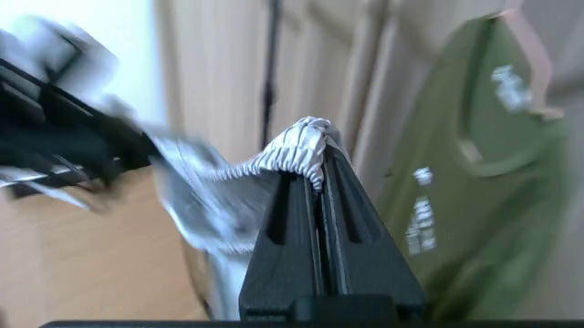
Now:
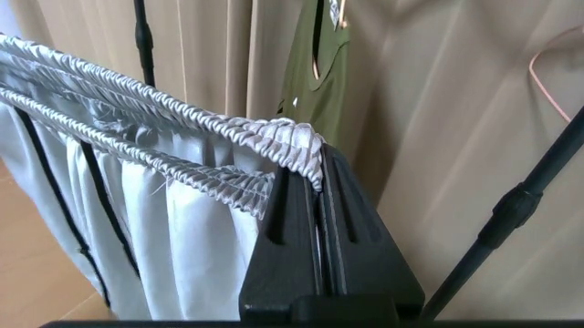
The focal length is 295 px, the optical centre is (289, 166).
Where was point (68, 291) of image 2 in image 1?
[159, 311]
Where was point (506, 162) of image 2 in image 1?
out of view
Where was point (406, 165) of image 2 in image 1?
[559, 262]
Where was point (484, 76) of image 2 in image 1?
out of view
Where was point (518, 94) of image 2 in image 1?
out of view
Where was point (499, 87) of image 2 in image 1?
out of view
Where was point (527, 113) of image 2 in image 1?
out of view
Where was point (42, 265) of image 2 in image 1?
[143, 281]
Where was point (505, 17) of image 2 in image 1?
out of view
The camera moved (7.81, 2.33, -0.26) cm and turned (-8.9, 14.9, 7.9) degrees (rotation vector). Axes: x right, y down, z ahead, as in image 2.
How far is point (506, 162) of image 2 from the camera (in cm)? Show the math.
Same point in image 1: out of view, so can't triangulate
Estimated depth ~ 47.5 cm
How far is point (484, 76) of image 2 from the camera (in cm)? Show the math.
Same point in image 1: out of view, so can't triangulate
Estimated depth ~ 42.3 cm
